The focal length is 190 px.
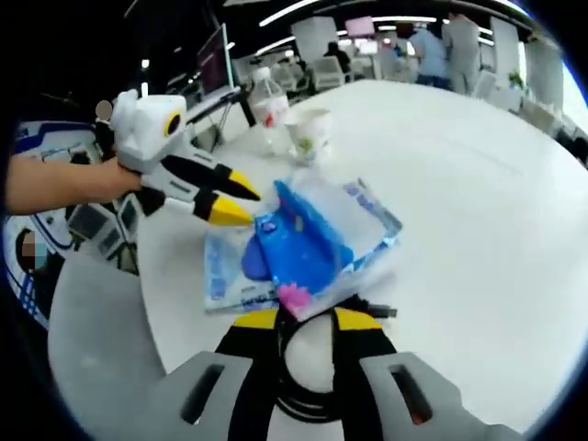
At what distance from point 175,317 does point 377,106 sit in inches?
25.56

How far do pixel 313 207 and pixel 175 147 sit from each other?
6.78 inches

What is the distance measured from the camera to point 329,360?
12.7 cm

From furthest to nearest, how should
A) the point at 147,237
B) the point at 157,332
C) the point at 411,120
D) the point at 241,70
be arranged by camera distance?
the point at 241,70, the point at 411,120, the point at 147,237, the point at 157,332

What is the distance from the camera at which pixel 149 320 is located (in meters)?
0.189

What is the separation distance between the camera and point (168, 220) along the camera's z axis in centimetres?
34.2

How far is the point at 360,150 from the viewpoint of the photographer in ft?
1.020

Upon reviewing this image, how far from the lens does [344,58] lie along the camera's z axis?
2.136 meters

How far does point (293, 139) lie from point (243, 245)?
0.574ft

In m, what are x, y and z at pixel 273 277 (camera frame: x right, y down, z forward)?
(-0.025, 0.045, 0.160)

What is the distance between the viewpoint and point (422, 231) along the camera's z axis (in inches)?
7.08

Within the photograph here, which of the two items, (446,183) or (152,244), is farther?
(152,244)

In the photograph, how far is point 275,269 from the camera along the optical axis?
0.534 feet

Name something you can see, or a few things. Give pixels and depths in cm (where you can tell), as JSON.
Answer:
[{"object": "grey chair seat", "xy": [91, 339]}, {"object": "water bottle", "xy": [270, 110]}, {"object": "paper cup", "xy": [307, 132], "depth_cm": 26.0}, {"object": "blue tissue pack", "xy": [312, 239], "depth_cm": 16.4}, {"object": "black cable coil", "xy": [307, 386]}]

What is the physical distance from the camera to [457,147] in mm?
256

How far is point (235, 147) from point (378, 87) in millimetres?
642

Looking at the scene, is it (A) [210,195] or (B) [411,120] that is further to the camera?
(B) [411,120]

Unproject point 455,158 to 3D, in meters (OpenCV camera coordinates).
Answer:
(0.256, -0.109, 0.239)
